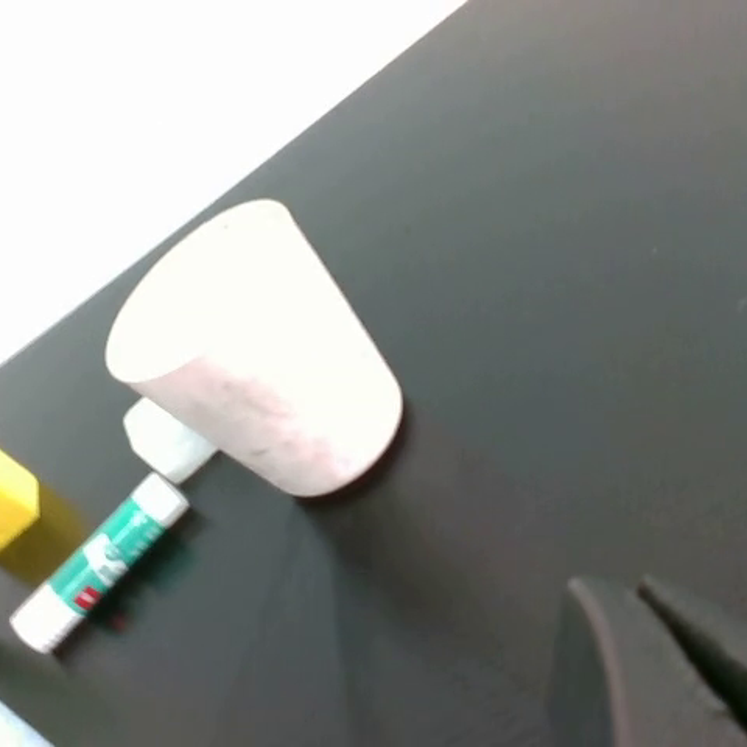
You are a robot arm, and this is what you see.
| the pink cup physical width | 6 centimeters |
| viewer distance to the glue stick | 34 centimeters |
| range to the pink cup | 25 centimeters |
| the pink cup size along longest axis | 10 centimeters |
